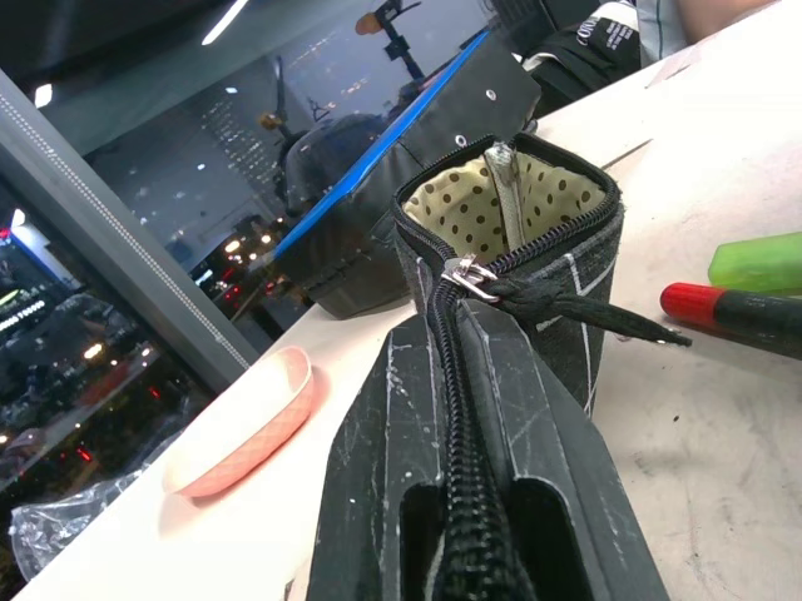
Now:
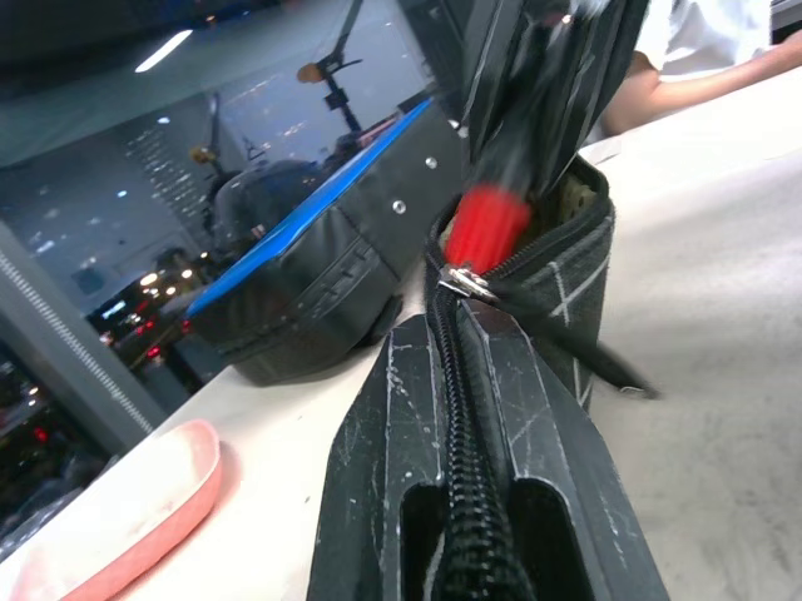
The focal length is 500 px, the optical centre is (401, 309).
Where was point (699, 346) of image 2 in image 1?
[752, 233]
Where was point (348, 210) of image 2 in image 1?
[412, 147]
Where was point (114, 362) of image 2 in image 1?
[213, 312]
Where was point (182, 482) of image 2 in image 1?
[282, 398]
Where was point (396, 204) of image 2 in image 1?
[458, 138]
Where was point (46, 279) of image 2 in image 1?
[150, 241]
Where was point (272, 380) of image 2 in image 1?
[352, 311]
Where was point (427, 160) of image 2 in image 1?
[487, 93]
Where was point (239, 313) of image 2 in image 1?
[319, 250]
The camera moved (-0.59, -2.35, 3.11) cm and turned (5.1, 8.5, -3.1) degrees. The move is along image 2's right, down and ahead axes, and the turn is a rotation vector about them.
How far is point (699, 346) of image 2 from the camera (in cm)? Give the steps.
Same point in image 1: (752, 233)
Lens distortion: small
With the camera's turn undone = (752, 233) rotated by (-5.1, -8.5, 3.1) degrees = (651, 298)
Parallax in x = 651 - 699 = -48 px
Pixels from centre = 651 - 401 = 250 px
Depth = (focal length * move right - pixels from centre * move ahead) / parallax = (500 * (-0.59) - 250 * 3.11) / (-48) = (-295 - 777.5) / (-48) = -1072.5 / (-48) = 22.3 cm
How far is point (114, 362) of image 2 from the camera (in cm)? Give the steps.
Same point in image 1: (213, 312)
Lens distortion: small
With the camera's turn undone = (213, 312) rotated by (-5.1, -8.5, 3.1) degrees = (121, 345)
Parallax in y = 345 - 362 = -17 px
Pixels from centre = 345 - 309 = 36 px
Depth = (focal length * move down - pixels from centre * move ahead) / parallax = (500 * (-2.35) - 36 * 3.11) / (-17) = (-1175 - 111.96) / (-17) = -1286.96 / (-17) = 75.7 cm
